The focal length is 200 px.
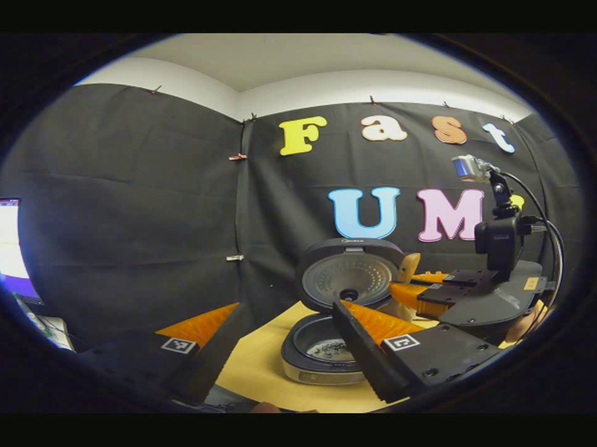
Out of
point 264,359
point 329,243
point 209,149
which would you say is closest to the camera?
point 329,243

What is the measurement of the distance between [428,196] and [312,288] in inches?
29.60

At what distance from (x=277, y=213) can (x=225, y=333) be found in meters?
0.967

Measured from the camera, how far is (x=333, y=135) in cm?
97.9

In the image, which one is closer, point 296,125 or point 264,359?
point 264,359

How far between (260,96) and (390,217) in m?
1.456

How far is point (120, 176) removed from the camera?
0.556 m

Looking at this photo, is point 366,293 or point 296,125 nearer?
point 366,293

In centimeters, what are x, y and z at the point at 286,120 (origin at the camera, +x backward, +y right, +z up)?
(-108.2, -6.6, 72.7)

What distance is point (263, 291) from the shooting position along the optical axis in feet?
3.638

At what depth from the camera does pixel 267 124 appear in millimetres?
1129

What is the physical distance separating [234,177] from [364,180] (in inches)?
29.36

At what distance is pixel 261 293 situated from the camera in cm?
111.1

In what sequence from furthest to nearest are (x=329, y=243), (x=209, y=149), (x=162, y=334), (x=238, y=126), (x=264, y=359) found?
1. (x=238, y=126)
2. (x=209, y=149)
3. (x=264, y=359)
4. (x=329, y=243)
5. (x=162, y=334)

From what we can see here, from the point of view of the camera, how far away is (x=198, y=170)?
0.909m

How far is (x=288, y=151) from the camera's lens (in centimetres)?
106.8

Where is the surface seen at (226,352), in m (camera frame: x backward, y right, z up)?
(-0.093, -0.043, -0.091)

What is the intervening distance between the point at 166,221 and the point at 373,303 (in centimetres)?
88.2

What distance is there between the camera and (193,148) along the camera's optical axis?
88.0 centimetres

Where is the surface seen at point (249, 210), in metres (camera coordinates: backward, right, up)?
(-1.138, -0.290, 0.086)

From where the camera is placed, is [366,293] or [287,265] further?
[287,265]

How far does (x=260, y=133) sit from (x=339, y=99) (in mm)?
597

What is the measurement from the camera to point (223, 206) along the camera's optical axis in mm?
1058
